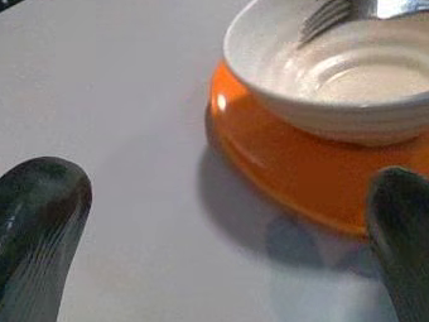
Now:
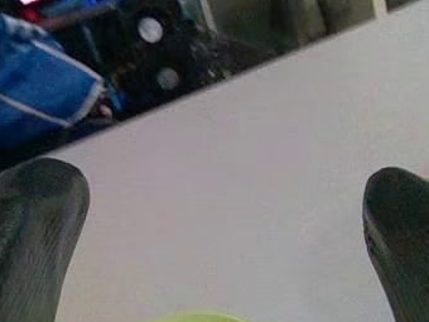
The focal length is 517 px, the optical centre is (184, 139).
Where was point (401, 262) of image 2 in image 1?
on the gripper
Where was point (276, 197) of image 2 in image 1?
[52, 138]
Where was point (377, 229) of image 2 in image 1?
on the gripper
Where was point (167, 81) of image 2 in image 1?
out of view
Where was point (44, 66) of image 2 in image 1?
out of view
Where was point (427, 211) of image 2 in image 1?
on the gripper
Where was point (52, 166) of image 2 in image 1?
on the gripper
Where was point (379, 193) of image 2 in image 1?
on the gripper
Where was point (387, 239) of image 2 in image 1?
on the gripper
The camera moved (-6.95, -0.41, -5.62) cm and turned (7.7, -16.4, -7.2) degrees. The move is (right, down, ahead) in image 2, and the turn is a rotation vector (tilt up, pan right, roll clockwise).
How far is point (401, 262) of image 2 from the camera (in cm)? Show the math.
Match in image 1: it moves with the camera, so can't triangulate
Depth by eye: about 8.7 cm
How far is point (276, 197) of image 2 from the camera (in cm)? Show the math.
Match in image 1: (52, 138)
Lens distortion: small
With the camera's turn undone = (52, 138) rotated by (-7.7, 16.4, 7.2) degrees = (199, 200)
Parallax in x = 199 - 276 = -77 px
Pixels from centre = 199 - 184 = 15 px
Depth = (focal length * move right - pixels from centre * move ahead) / parallax = (517 * (-6.95) - 15 * (-5.62)) / (-77) = (-3593.15 - (-84.3)) / (-77) = -3508.85 / (-77) = 45.6 cm
